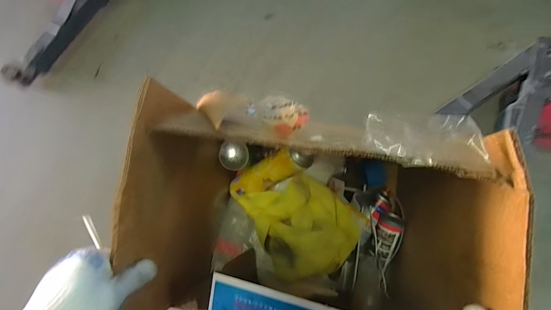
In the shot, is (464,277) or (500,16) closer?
(464,277)

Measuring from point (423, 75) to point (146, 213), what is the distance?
228.1 centimetres

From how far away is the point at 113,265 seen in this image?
337mm

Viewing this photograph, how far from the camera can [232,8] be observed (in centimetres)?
224.4

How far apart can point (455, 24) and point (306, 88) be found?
120.8cm

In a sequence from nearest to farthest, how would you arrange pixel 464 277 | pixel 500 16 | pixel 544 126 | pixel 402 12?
1. pixel 464 277
2. pixel 544 126
3. pixel 500 16
4. pixel 402 12

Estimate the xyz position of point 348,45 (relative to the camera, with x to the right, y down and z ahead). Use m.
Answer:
(0.567, -0.851, 2.316)

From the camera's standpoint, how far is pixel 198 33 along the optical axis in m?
2.16

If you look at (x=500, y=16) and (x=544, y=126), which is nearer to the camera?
(x=544, y=126)

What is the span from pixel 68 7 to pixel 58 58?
0.33 m

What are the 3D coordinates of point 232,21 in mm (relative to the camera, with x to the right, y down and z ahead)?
(-323, -999, 2225)

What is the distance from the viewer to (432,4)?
7.188ft

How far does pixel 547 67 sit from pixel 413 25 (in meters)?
1.05

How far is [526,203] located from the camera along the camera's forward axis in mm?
292

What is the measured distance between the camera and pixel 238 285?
41.5cm

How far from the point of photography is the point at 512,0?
193.1cm

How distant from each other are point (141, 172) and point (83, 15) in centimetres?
206.9

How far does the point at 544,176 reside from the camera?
155.0 cm

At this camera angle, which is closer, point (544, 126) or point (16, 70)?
point (544, 126)

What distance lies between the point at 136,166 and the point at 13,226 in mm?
1362

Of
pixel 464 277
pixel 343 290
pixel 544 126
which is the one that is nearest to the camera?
pixel 464 277

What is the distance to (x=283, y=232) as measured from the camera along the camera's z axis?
562 mm

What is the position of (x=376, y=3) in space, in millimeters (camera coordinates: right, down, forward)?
(795, -1188, 2336)
